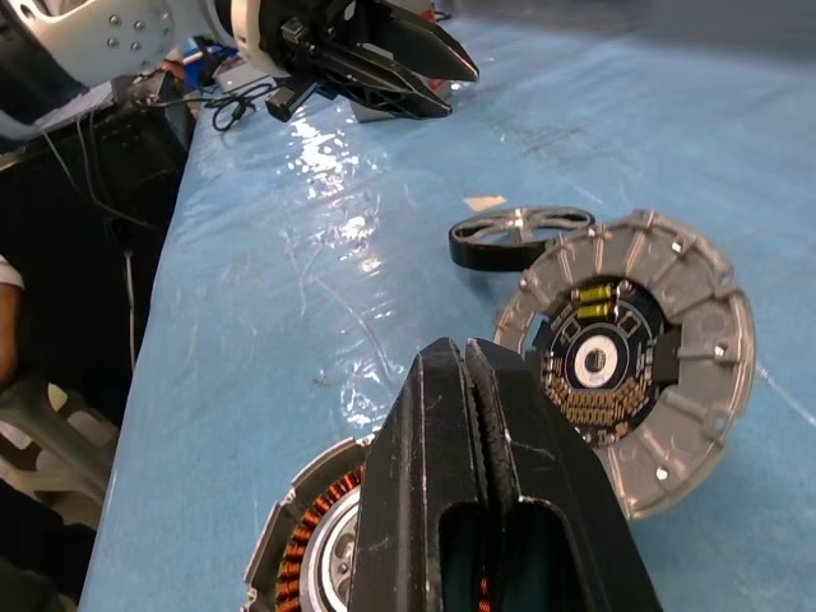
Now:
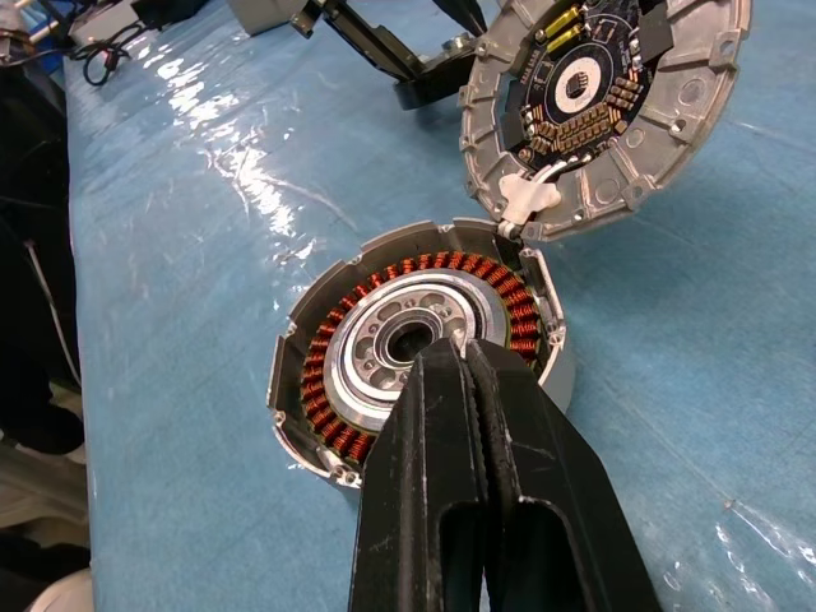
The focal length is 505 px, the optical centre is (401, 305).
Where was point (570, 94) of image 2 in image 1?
[587, 367]
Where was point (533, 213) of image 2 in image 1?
hidden
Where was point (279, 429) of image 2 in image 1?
[246, 609]
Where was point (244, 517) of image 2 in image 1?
out of view
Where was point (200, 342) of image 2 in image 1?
[223, 447]
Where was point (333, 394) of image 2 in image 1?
[303, 587]
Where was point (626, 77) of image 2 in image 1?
[637, 381]
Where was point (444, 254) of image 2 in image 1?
hidden
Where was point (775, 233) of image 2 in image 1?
[781, 547]
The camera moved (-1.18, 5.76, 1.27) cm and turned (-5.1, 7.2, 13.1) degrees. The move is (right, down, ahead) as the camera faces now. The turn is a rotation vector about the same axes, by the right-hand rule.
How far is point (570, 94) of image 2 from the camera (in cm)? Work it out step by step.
In image 1: (587, 367)
Lens distortion: small
Without the rotation = (587, 367) rotated by (5.1, -7.2, -13.1) degrees = (521, 286)
Disparity in y = 286 − 94 = 192 px
Pixels from centre = 286 − 305 = -19 px
Depth = (focal length × move down − pixels from centre × move ahead) ÷ disparity = (505 × 5.76 − (-19) × 1.27) ÷ 192 = (2908.8 − (-24.13)) ÷ 192 = 2932.93 ÷ 192 = 15.3 cm
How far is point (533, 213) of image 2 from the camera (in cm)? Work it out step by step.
In image 1: hidden, so can't triangulate
Depth by eye ≈ 15.3 cm
